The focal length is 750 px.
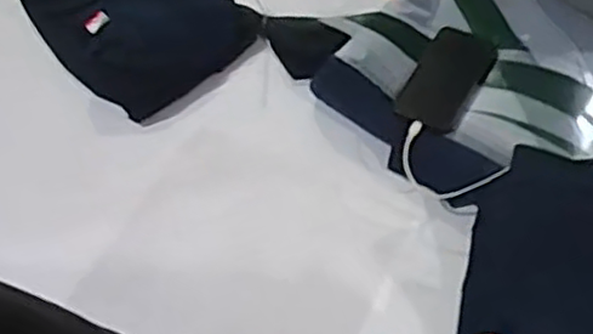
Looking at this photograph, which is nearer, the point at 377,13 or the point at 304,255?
the point at 304,255

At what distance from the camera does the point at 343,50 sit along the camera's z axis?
968mm

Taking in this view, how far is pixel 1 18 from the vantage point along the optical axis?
1084mm

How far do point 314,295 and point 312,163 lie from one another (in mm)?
176

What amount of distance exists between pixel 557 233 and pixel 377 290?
21.1 cm

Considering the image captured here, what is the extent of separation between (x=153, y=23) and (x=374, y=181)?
1.295 ft

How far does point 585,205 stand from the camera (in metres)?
0.841

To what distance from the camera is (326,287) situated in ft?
2.874

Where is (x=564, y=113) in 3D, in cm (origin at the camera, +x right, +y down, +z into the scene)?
(34.0, -6.8, 95.6)

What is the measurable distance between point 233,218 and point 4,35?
0.445m

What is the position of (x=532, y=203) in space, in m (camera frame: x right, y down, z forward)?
(0.271, 0.042, 0.865)

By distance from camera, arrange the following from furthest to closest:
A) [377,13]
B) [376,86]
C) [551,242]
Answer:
[377,13]
[376,86]
[551,242]

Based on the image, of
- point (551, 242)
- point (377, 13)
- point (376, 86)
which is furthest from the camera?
point (377, 13)

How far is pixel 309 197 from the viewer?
3.032ft

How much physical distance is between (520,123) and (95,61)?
0.570 metres

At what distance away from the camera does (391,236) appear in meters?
0.903

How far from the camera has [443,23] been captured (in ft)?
3.439

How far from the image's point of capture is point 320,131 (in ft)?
3.251

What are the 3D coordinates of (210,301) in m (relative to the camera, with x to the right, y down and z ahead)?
(-0.098, 0.154, 0.862)

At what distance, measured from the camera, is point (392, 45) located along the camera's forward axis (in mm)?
1017

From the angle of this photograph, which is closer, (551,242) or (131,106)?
(551,242)

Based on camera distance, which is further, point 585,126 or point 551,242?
point 585,126

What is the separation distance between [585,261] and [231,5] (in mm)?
602
